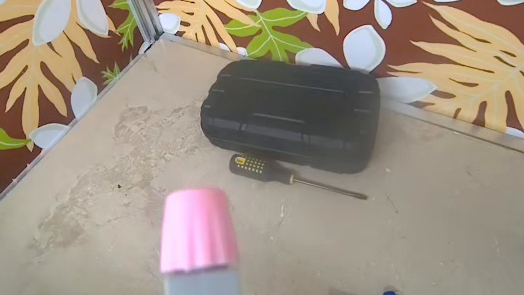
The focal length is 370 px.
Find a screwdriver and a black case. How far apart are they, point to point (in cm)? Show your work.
Screwdriver: at (260, 169), depth ≈ 52.8 cm
Black case: at (293, 113), depth ≈ 51.5 cm
Offset in the image plane ≈ 8.5 cm
Depth offset = 52.8 - 51.5 = 1.3 cm
Distance = sqrt(offset in the image plane^2 + depth offset^2) = sqrt(8.5^2 + 1.3^2) = 8.6 cm
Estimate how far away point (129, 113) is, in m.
0.69
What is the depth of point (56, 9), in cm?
67.6
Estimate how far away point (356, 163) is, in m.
0.49
